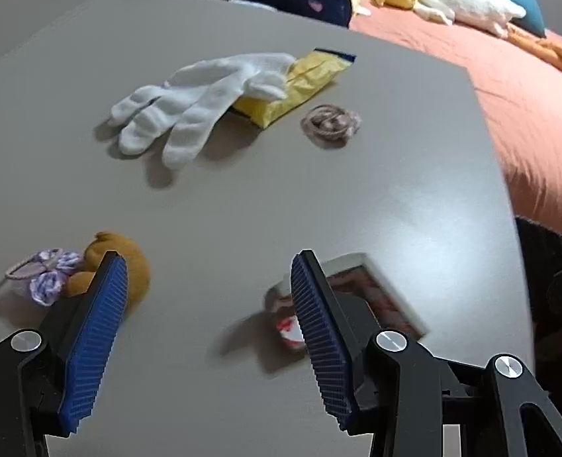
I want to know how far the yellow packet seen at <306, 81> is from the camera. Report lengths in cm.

Approx. 33.3 cm

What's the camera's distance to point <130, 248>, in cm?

Approx. 18.6 cm

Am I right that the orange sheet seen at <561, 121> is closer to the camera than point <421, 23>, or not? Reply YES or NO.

YES

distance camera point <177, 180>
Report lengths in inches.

Approx. 10.2 in

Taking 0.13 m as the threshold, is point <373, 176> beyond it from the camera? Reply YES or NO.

YES

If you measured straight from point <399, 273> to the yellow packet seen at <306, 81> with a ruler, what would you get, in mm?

Approx. 182 mm

